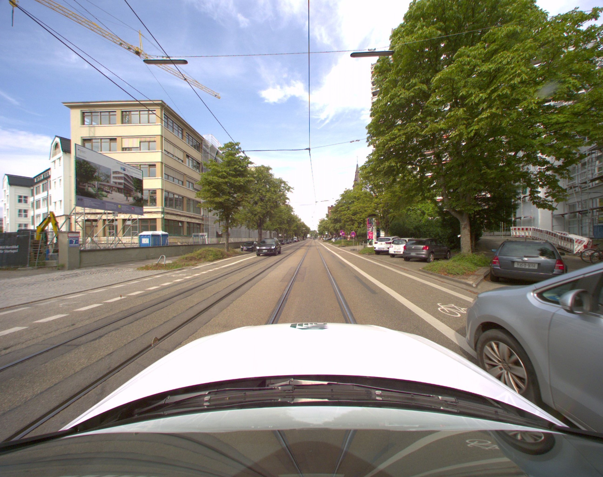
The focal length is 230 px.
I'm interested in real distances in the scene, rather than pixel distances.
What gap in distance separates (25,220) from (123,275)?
89828mm

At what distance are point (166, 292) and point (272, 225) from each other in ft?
155

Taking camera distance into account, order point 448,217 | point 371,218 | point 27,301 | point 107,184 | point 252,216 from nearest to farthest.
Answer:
point 27,301, point 107,184, point 448,217, point 371,218, point 252,216

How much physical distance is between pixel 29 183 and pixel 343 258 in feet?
322

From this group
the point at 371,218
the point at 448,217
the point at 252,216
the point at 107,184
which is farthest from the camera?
the point at 252,216

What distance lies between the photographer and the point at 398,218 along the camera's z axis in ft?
88.0

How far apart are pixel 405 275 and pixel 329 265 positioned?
4.43 m

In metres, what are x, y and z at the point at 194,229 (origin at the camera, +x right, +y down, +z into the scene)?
(-21.80, -1.48, 44.29)

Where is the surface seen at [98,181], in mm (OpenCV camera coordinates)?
(-12868, -3422, 14033)

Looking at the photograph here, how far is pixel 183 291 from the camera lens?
6742 millimetres

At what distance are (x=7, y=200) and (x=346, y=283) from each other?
342ft

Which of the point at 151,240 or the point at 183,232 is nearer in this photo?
the point at 151,240

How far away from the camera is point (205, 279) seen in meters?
8.64

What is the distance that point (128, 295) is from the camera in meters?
6.34

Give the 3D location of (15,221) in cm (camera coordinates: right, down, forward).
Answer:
(-8115, -432, 6297)

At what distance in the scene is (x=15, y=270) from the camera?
1201cm

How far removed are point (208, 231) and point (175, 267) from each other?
3254cm

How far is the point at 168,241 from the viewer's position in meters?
21.6

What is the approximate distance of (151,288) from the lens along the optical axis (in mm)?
7396

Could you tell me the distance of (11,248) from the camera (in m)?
12.0

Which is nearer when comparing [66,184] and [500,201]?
[500,201]

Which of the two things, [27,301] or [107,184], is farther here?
[107,184]

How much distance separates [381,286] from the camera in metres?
6.97
